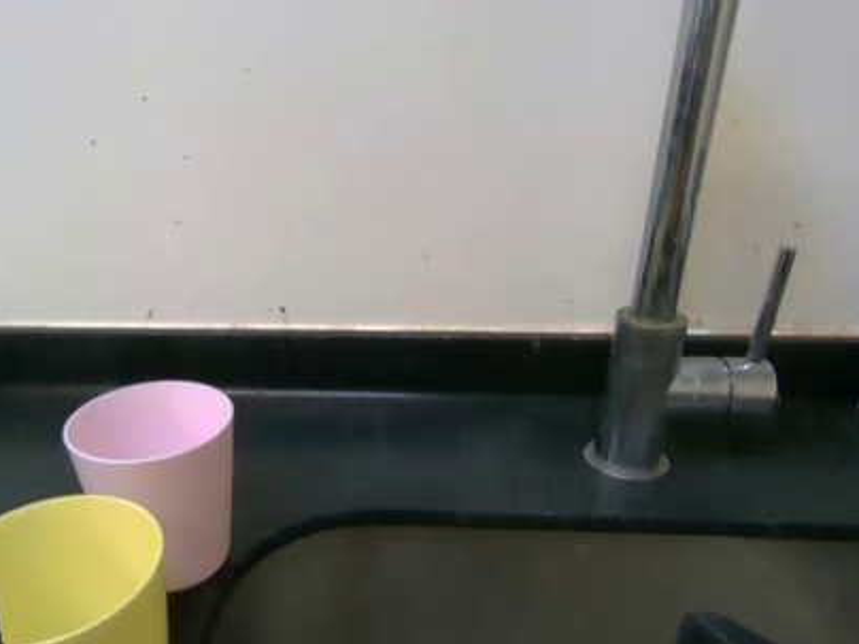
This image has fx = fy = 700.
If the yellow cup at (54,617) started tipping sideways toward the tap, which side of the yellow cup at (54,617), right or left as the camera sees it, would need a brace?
right
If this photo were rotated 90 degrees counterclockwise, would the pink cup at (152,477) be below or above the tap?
below
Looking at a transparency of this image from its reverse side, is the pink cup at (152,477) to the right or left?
right
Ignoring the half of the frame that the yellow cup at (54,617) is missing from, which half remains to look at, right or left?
left
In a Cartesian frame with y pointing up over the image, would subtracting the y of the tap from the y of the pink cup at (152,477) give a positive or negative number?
negative
